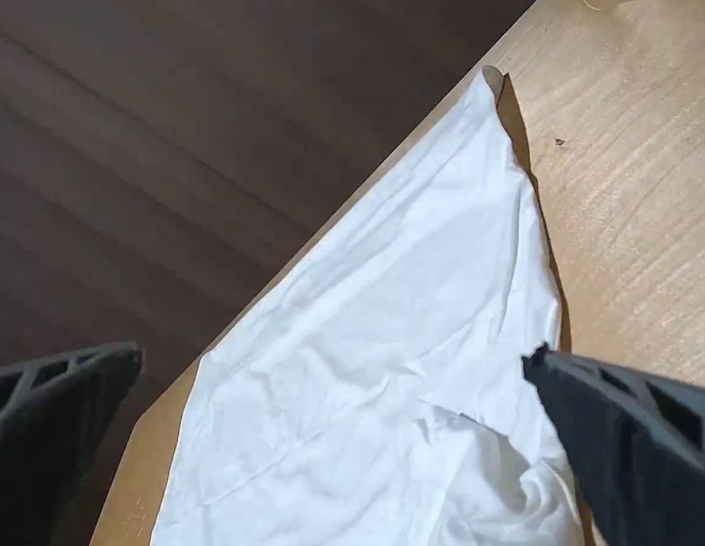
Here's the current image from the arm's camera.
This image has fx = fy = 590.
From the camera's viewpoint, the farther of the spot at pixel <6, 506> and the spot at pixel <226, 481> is the spot at pixel <226, 481>.
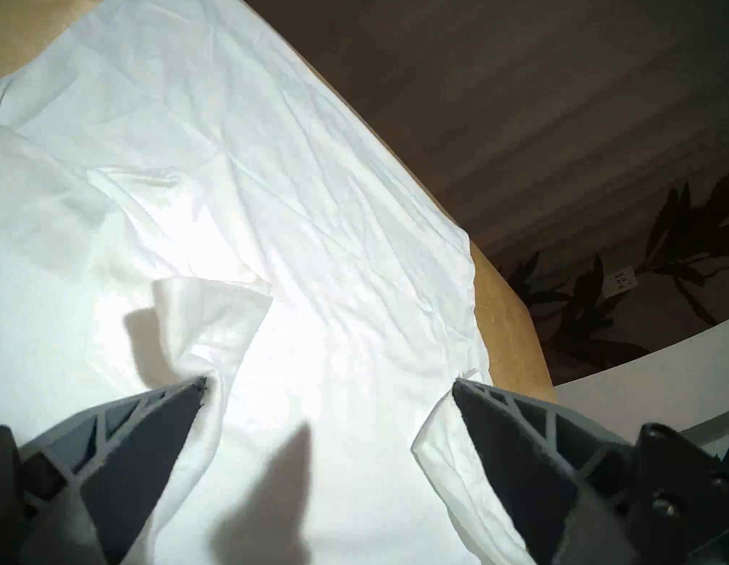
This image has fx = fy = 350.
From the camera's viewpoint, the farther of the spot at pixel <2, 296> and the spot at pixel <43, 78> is the spot at pixel <43, 78>.
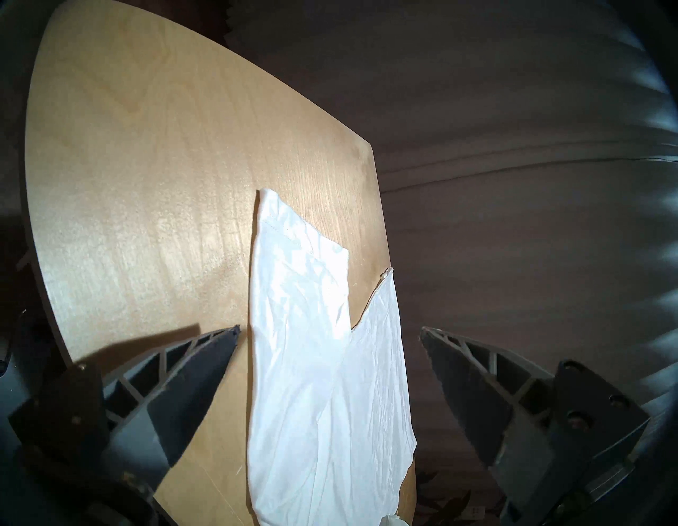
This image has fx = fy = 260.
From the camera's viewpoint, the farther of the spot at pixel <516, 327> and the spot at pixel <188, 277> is the spot at pixel <516, 327>.
